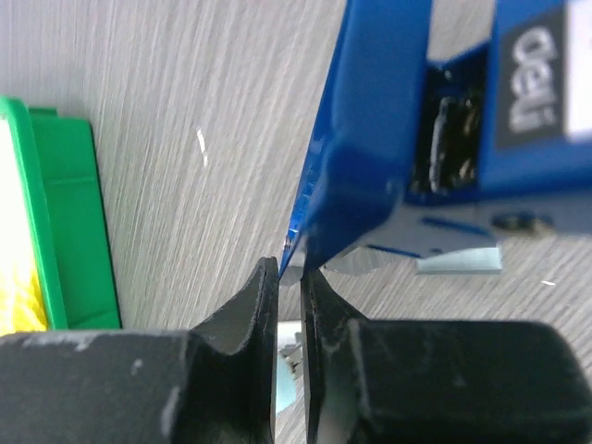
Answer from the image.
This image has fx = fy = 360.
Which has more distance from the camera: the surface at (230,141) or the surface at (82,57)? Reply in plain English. Farther: the surface at (82,57)
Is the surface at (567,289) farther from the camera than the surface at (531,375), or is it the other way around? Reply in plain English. That would be the surface at (567,289).
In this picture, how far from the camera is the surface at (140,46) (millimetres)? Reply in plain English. 253 millimetres.
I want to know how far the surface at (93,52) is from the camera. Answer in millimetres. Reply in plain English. About 285 millimetres from the camera.
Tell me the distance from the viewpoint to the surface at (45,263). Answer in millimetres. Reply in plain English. 274 millimetres or so.
